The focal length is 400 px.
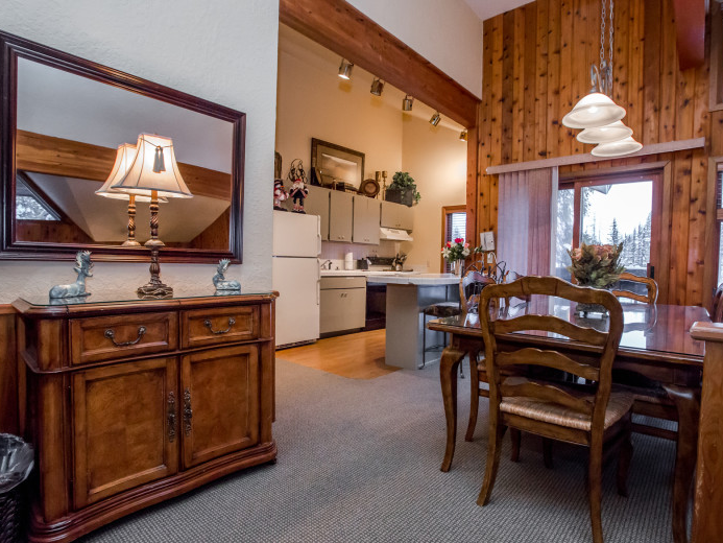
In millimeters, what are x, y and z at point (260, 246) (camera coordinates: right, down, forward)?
(-618, -151, 2491)

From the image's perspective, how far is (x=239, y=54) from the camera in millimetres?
2372

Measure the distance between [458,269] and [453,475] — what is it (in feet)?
10.2

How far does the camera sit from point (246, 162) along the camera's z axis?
242 centimetres

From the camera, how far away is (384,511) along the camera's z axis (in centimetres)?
169

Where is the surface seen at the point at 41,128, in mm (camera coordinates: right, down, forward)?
(-1346, -601, 1747)

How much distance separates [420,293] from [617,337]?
2.63 m

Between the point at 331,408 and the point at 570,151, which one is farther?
the point at 570,151

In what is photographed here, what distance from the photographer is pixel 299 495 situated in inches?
71.6

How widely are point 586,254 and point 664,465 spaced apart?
1207mm

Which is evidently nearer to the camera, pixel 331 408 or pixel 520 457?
pixel 520 457

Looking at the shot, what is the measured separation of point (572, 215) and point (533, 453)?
3.16 m

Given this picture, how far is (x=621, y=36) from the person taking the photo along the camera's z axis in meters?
4.09

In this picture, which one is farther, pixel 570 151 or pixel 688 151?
pixel 570 151

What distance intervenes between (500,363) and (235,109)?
2010 mm

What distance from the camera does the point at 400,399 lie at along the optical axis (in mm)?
3091

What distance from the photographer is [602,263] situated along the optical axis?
2158 mm

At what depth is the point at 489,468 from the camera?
1715mm

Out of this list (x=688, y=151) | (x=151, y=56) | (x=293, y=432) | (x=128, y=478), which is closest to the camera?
(x=128, y=478)

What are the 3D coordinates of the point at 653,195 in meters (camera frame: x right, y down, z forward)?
(2.97, -0.77, 3.92)

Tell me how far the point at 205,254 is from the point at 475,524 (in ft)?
6.07

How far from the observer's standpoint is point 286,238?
15.6 feet

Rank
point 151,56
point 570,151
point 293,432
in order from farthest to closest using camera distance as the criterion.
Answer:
point 570,151
point 293,432
point 151,56
